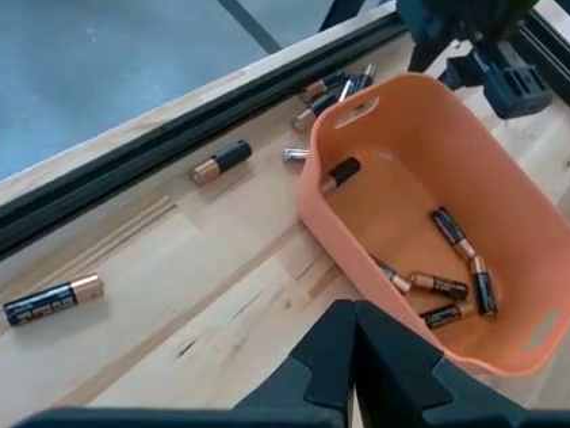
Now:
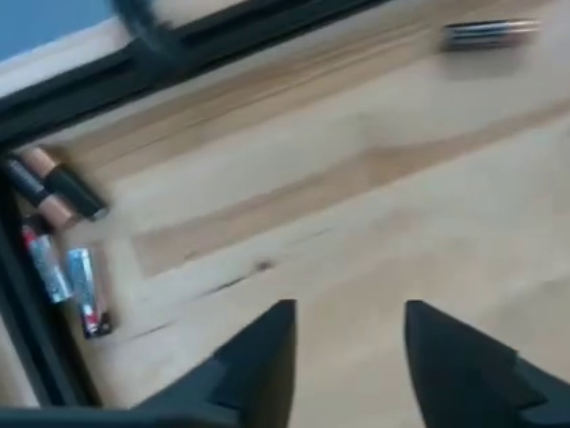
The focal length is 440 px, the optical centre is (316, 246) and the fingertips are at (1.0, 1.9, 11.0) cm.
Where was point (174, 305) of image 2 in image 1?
out of view
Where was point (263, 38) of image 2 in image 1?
out of view
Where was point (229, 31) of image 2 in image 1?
out of view
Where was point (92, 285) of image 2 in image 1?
out of view
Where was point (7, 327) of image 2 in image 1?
out of view
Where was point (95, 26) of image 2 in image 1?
out of view
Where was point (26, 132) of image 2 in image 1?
out of view
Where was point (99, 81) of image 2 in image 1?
out of view
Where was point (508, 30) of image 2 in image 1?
[72, 291]
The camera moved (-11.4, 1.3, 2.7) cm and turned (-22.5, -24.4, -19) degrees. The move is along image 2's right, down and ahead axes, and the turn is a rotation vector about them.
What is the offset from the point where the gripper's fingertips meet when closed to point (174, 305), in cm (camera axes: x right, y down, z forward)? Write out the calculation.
In image 1: out of view, so can't triangulate
Depth by eye ≈ 24.8 cm
Right of the camera = (x − centre x) × depth ÷ focal length = (174 − 316) × 24.8 ÷ 440 = -8.0 cm
Down from the camera = (y − centre y) × depth ÷ focal length = (305 − 246) × 24.8 ÷ 440 = 3.3 cm
From the fingertips = (right, down, depth) − fingertips = (-8.0, 3.3, 24.8) − (1.0, 1.9, 11.0) = (-9.0, 1.4, 13.8) cm
Is that point where the fingertips would close? no
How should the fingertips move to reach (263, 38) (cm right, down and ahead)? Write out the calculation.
In image 1: out of view, so can't triangulate
Depth by eye ≈ 23.6 cm
Right of the camera = (x − centre x) × depth ÷ focal length = (263 − 316) × 23.6 ÷ 440 = -2.8 cm
Down from the camera = (y − centre y) × depth ÷ focal length = (38 − 246) × 23.6 ÷ 440 = -11.2 cm
From the fingertips = (right, down, depth) − fingertips = (-2.8, -11.2, 23.6) − (1.0, 1.9, 11.0) = (-3.8, -13.1, 12.6) cm
Is that point where the fingertips would close? no
